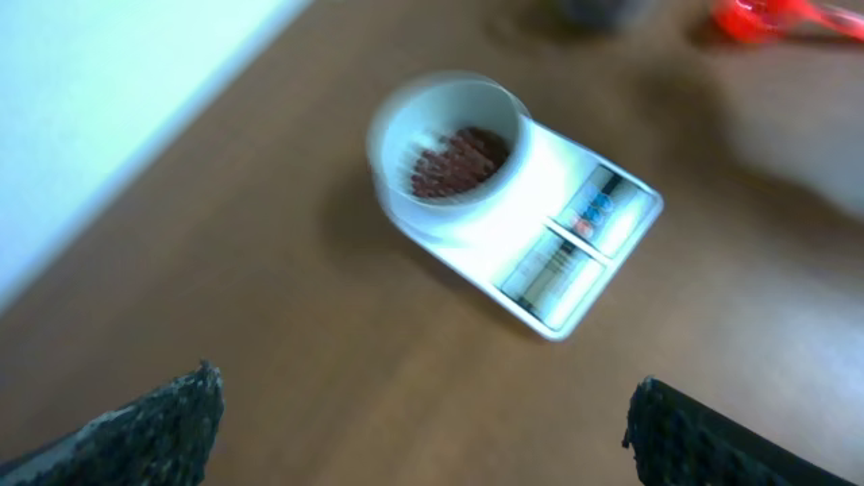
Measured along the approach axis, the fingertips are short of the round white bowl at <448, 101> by 32 cm.
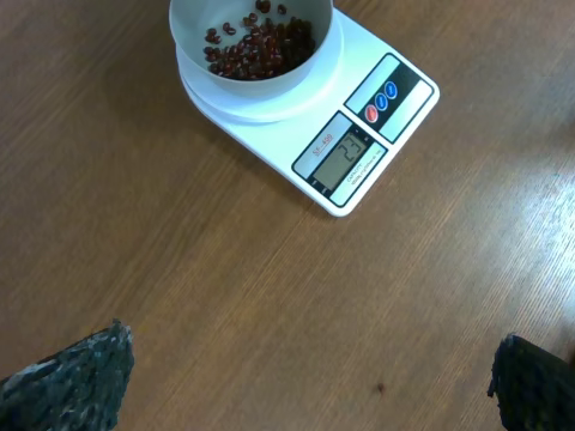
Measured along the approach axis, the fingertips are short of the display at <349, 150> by 25 cm.
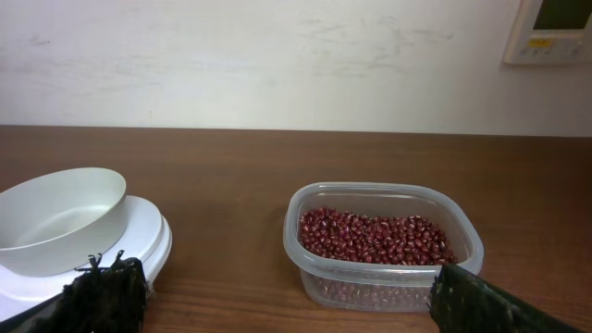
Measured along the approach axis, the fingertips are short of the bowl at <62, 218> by 19 cm.
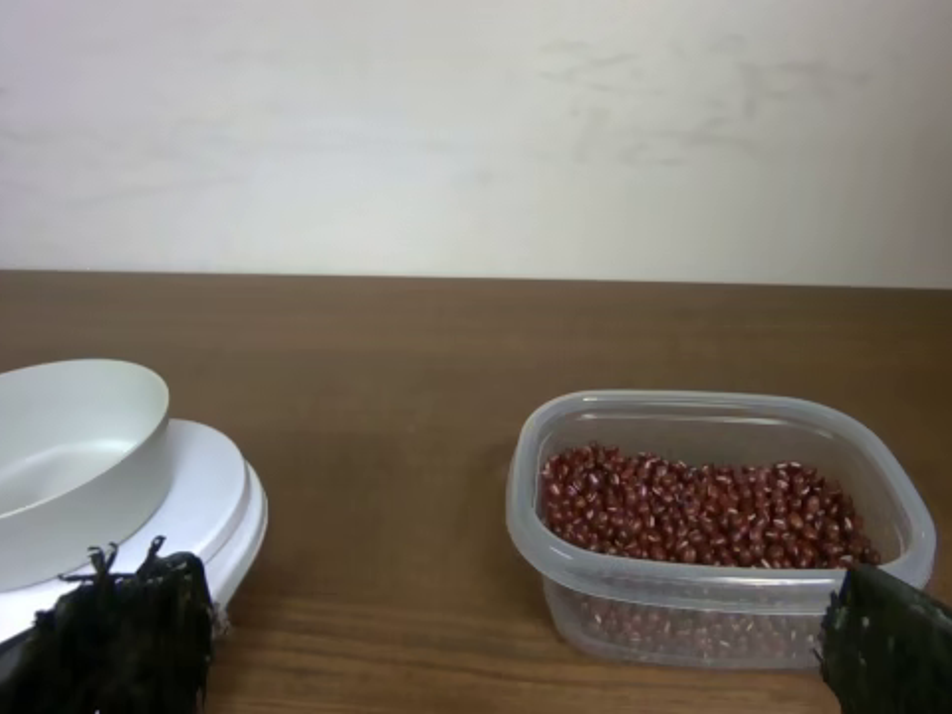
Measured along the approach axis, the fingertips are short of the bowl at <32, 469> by 19 cm.
